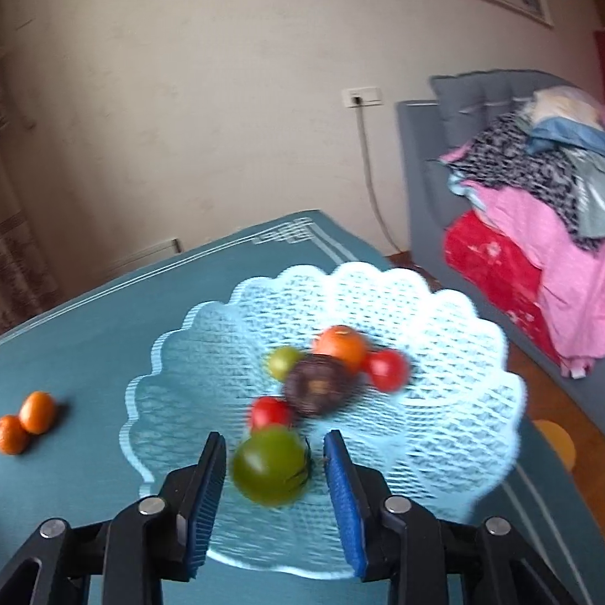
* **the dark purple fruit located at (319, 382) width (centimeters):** 4
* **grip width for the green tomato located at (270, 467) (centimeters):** 3
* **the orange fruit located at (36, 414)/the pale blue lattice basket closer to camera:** pale blue lattice basket
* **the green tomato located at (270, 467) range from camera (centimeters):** 11
